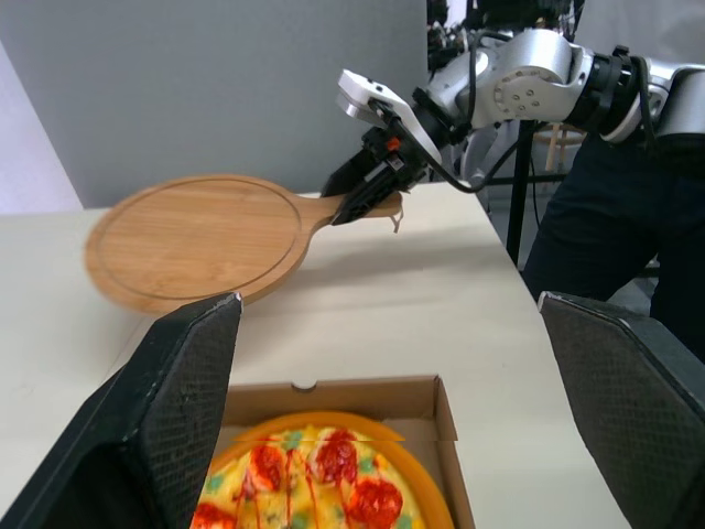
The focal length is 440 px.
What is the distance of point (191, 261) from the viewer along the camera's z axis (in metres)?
0.381

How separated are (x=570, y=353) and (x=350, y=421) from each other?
25.1 centimetres

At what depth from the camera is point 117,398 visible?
0.200 feet

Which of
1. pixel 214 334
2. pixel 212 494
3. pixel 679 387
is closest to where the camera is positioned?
pixel 679 387

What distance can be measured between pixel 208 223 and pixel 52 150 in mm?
608

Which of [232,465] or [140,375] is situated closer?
[140,375]

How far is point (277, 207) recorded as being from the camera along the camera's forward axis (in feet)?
1.426

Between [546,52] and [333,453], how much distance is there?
33.4 cm

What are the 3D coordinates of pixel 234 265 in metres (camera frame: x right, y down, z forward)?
(-0.101, 0.001, 0.378)

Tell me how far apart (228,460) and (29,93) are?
0.789m

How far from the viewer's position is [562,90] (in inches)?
13.38

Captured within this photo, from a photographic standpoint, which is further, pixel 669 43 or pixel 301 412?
pixel 669 43

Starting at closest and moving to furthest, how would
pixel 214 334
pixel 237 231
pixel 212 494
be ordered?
pixel 214 334 < pixel 212 494 < pixel 237 231

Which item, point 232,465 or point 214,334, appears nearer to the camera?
point 214,334

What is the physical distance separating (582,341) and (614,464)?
0.072ft

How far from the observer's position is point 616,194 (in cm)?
62.0

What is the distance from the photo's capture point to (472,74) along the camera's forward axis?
1.171ft

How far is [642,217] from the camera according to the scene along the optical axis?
0.606 meters

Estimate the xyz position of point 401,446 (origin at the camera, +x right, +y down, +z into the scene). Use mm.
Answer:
(35, 123, 292)

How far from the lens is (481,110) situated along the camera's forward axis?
0.376 m

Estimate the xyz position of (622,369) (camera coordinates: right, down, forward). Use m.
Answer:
(0.045, 0.018, 0.072)

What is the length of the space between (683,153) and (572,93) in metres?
0.094

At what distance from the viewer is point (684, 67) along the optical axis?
33.0 centimetres
